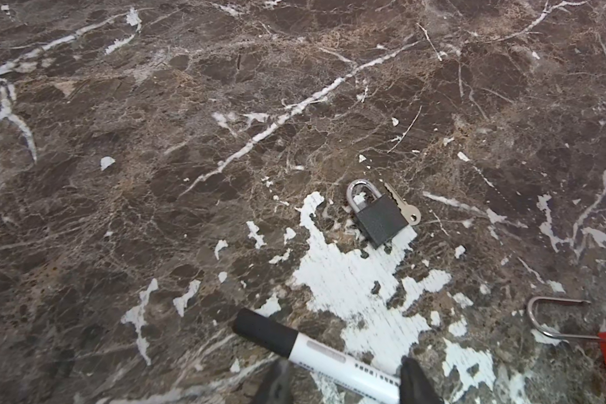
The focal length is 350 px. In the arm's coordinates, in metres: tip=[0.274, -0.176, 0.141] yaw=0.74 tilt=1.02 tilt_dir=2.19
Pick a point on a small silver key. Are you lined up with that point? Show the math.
Small silver key: pixel (405, 210)
Where the gripper would land if lowered vertically: (295, 393)
Gap right in the picture: about 0.080 m
Gap up in the picture: about 0.118 m
Picture right, in the arm's axes = (cos(yaw), sin(yaw)) = (cos(0.74), sin(0.74)) = (0.738, 0.674)
Picture up, in the arm's axes = (-sin(yaw), cos(yaw)) = (-0.674, 0.738)
Move = gap right * picture right + gap up * picture up = 0.080 * (0.738, 0.674) + 0.118 * (-0.674, 0.738) = (-0.020, 0.141) m
Target = tip + move = (0.274, -0.176) + (-0.020, 0.141) = (0.254, -0.035) m
Length of the move = sqrt((-0.020)^2 + 0.141^2) = 0.142 m
Lined up (within 0.02 m)? 0.142 >= 0.02, so no
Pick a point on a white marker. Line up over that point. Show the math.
White marker: pixel (327, 360)
Where the gripper would land if lowered vertically: (295, 393)
Gap right in the picture: about 0.016 m
Gap up in the picture: about 0.015 m
Picture right, in the arm's axes = (cos(yaw), sin(yaw)) = (cos(0.74), sin(0.74)) = (0.738, 0.674)
Picture up, in the arm's axes = (-sin(yaw), cos(yaw)) = (-0.674, 0.738)
Move = gap right * picture right + gap up * picture up = 0.016 * (0.738, 0.674) + 0.015 * (-0.674, 0.738) = (0.002, 0.022) m
Target = tip + move = (0.274, -0.176) + (0.002, 0.022) = (0.276, -0.154) m
Length of the move = sqrt(0.002^2 + 0.022^2) = 0.022 m
Lined up already (within 0.02 m)? 0.022 >= 0.02, so no
